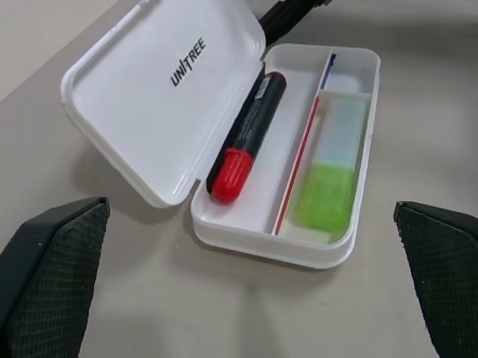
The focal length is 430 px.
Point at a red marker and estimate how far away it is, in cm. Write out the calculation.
Pixel: (240, 156)
Endpoints: (237, 132), (262, 143)
Size in the image = sqrt((262 - 237)^2 + (143 - 132)^2) = 27 px
Physical size: about 1.7 cm
Distance = focal length * physical size / size in the image = 430 * 1.7 / 27 = 27.1 cm
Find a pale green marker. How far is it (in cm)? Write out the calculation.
Pixel: (324, 207)
Endpoints: (312, 159), (354, 167)
Size in the image = sqrt((354 - 312)^2 + (167 - 159)^2) = 43 px
Physical size: about 2.4 cm
Distance = focal length * physical size / size in the image = 430 * 2.4 / 43 = 24.0 cm
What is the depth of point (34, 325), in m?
0.064
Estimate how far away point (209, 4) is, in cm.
27.9
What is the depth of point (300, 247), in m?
0.203
